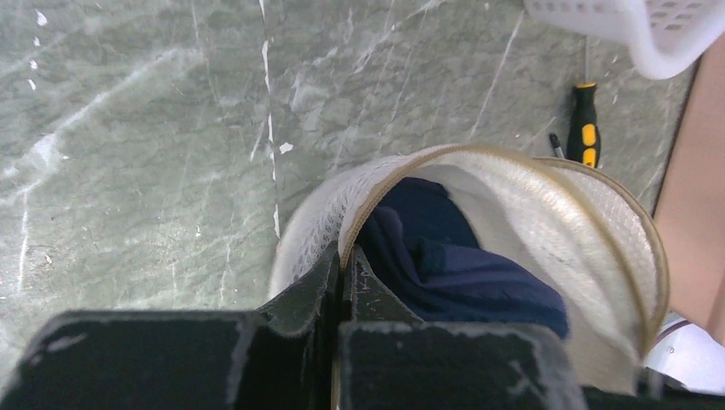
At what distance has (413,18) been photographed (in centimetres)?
24.3

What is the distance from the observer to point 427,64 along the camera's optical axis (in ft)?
0.85

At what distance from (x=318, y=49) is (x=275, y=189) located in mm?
91

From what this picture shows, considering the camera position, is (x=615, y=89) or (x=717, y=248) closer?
(x=615, y=89)

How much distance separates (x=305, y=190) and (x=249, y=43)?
0.10 meters

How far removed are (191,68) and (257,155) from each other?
0.06 metres

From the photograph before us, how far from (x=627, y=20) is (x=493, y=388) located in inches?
8.95

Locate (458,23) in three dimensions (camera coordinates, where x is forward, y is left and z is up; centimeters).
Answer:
(25.9, -6.9, 13.0)

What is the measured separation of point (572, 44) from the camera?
1.023ft

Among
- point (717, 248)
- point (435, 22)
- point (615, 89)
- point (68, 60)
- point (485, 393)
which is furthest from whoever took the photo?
point (717, 248)

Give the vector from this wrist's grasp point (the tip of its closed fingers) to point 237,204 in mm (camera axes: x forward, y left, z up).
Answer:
(83, 72, 19)

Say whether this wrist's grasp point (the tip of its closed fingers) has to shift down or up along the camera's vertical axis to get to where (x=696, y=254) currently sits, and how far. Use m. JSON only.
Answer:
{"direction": "down", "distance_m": 0.035}

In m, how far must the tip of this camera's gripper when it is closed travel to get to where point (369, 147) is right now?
0.13

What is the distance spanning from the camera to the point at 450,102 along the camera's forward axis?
0.28 m

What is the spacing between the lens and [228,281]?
24.6cm

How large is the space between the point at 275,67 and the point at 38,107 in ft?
0.39

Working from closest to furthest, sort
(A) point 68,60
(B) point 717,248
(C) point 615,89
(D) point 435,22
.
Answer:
(A) point 68,60
(D) point 435,22
(C) point 615,89
(B) point 717,248

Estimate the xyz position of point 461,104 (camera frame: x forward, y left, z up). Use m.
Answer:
(0.282, -0.076, 0.079)

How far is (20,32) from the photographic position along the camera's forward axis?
0.17 meters

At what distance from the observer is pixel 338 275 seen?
10.8 cm

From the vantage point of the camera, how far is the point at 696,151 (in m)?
0.40

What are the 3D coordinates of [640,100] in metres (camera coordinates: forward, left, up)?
(0.377, -0.289, 0.111)

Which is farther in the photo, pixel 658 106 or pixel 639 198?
pixel 639 198

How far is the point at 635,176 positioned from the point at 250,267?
43.0 centimetres

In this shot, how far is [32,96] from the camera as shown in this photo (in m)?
0.17

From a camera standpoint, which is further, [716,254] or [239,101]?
[716,254]

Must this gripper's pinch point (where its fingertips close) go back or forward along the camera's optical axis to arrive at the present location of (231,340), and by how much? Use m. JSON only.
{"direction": "back", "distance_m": 0.116}
